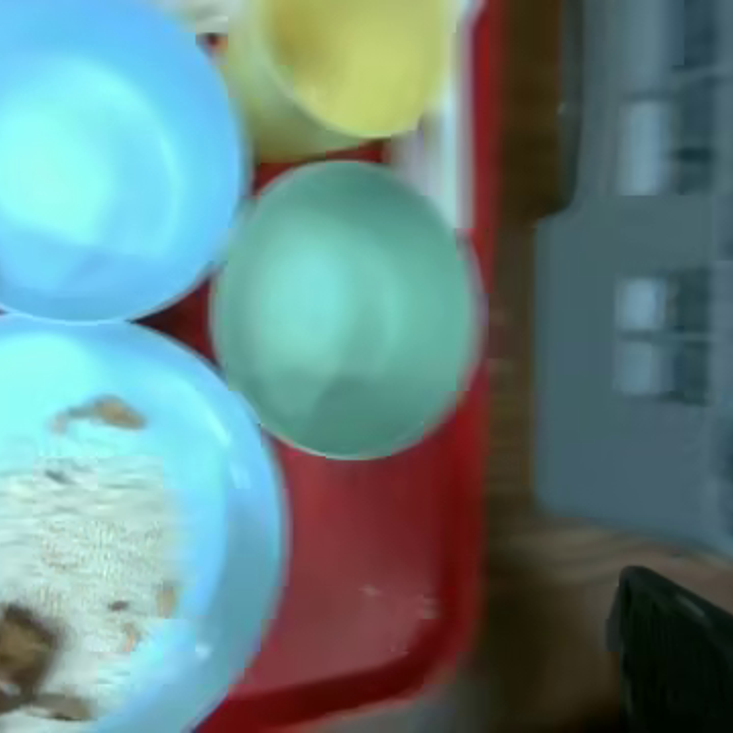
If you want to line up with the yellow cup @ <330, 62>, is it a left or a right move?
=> Right for the yellow cup @ <330, 62>.
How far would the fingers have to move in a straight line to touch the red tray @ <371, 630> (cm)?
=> 25.9 cm in a straight line.
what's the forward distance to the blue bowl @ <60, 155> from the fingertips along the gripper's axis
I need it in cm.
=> Around 20.0 cm to go.
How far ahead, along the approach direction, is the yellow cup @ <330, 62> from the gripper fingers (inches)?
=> Still 9.9 in.
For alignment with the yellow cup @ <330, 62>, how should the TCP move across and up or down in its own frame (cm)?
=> Shift 1.7 cm to the right and 6.5 cm up.
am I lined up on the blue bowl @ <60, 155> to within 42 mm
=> no
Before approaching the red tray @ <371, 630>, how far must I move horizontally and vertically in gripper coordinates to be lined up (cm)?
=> In the gripper frame, pointing the fingers straight at the red tray @ <371, 630> calls for a shift of 4.0 cm to the right and 19.2 cm down.
